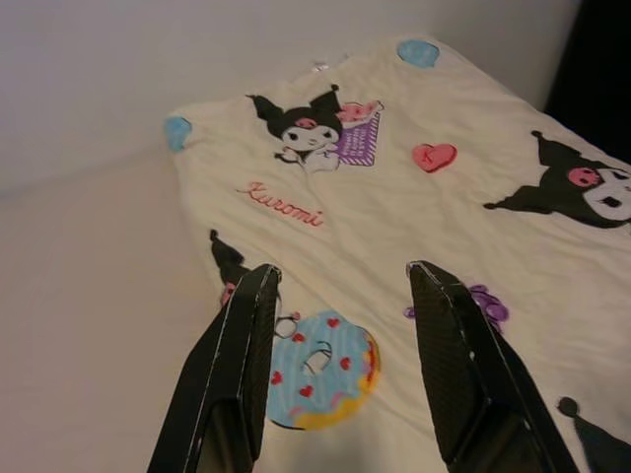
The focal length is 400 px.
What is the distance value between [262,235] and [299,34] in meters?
0.510

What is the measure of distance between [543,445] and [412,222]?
578mm

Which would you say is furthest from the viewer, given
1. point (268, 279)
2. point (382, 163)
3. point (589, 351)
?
point (382, 163)

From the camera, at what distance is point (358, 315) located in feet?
1.659

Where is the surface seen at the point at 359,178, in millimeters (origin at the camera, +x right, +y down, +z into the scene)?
(71, -103, 705)

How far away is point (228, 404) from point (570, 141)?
0.780 m

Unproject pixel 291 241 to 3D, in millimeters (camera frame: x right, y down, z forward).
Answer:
(-39, 5, 599)

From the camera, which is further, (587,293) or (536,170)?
(536,170)

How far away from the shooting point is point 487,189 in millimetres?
651

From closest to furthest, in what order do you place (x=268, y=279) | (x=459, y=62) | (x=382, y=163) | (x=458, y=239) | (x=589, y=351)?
(x=268, y=279)
(x=589, y=351)
(x=458, y=239)
(x=382, y=163)
(x=459, y=62)

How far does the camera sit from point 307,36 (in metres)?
0.880

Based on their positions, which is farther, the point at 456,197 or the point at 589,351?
the point at 456,197

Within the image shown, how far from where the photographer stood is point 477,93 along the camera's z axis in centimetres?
80.2

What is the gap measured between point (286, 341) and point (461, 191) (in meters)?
0.381

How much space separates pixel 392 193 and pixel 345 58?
1.417 feet

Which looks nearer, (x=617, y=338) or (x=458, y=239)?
(x=617, y=338)

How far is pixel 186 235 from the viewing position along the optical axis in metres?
0.666

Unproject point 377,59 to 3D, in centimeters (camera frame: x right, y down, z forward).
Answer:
(13.2, -40.1, 90.9)

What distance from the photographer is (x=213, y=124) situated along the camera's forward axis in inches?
31.93

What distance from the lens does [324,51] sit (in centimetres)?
91.6

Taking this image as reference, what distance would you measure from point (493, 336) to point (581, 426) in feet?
1.424

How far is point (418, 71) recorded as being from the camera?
871 mm

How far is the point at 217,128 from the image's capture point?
0.804 m
